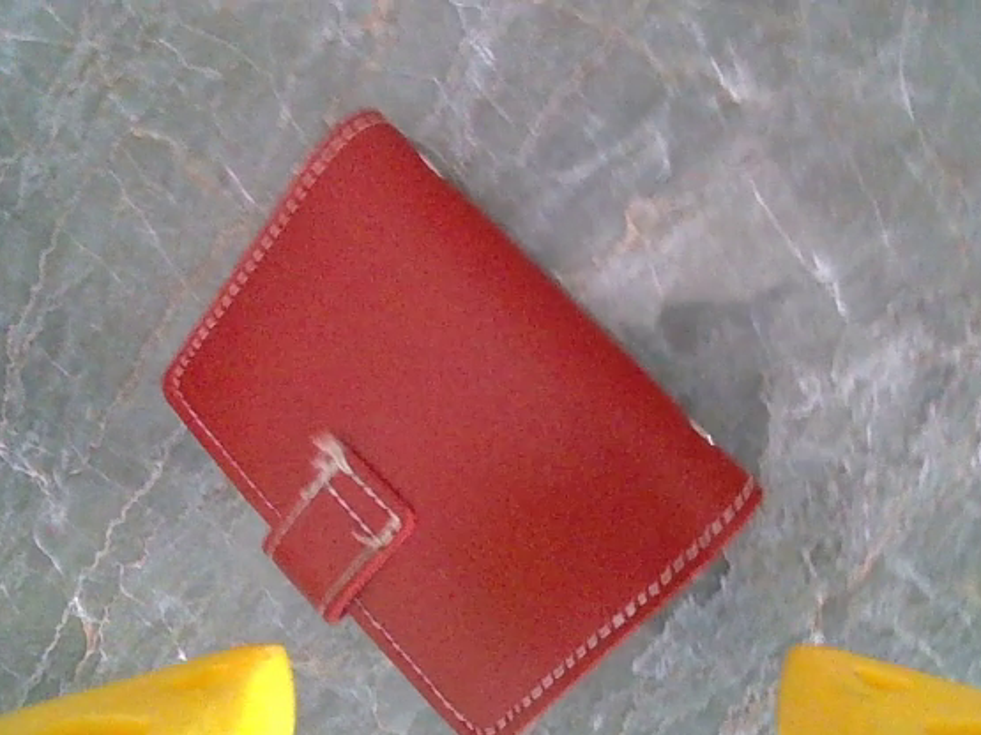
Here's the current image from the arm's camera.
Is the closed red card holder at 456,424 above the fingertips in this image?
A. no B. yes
B
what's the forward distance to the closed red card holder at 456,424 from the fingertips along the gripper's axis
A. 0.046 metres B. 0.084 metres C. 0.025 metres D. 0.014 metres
A
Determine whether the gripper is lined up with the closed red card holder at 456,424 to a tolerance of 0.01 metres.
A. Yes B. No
B
